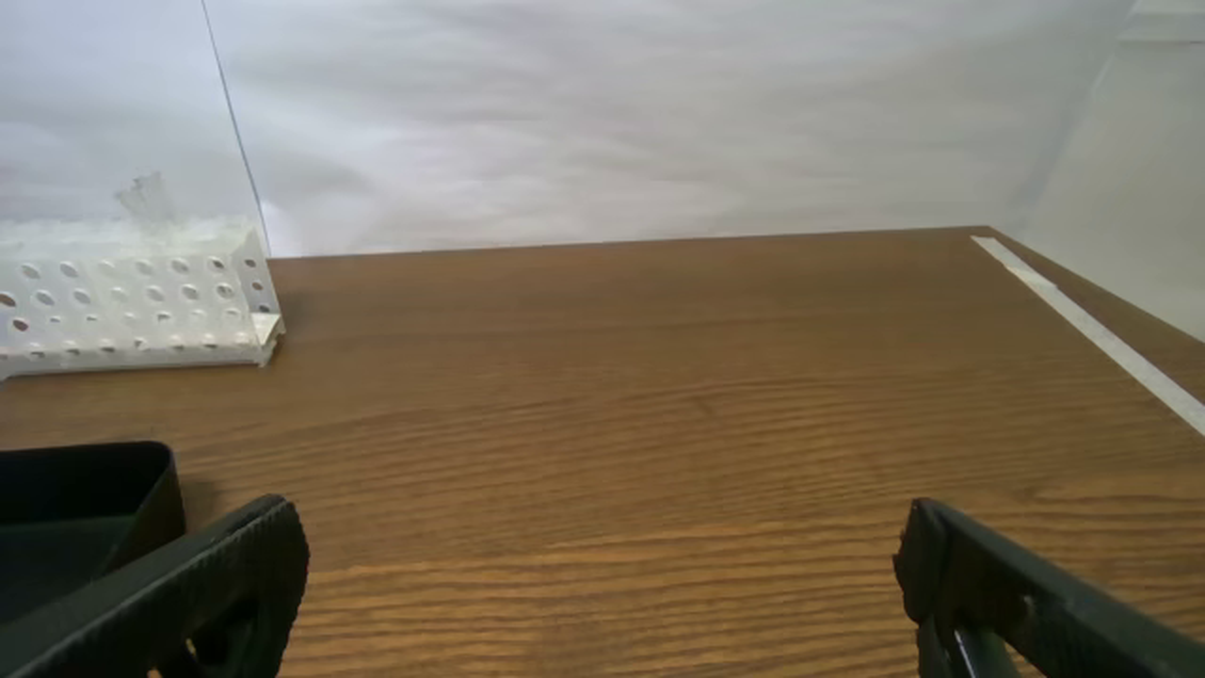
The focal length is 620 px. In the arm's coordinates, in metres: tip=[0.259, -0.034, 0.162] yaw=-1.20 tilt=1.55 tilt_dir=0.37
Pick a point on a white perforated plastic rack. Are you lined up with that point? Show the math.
White perforated plastic rack: at (132, 292)
Spot straight below the gripper: below the image
Offset right in the image ≈ -0.315 m
Offset up in the image ≈ 0.295 m
Image right, in the arm's axes = (cos(yaw), sin(yaw)) = (cos(-1.20), sin(-1.20)) = (0.362, -0.932)
Image up, in the arm's axes = (-sin(yaw), cos(yaw)) = (0.932, 0.362)
Move = offset right × image right + offset up × image up = -0.315 × (0.362, -0.932) + 0.295 × (0.932, 0.362) = (0.161, 0.400) m
New position = tip + move = (0.259, -0.034) + (0.161, 0.400) = (0.420, 0.366) m
Distance to move = √(0.161² + 0.400²) = 0.431 m
Lined up (within 0.02 m)? 0.431 ≥ 0.02, so no
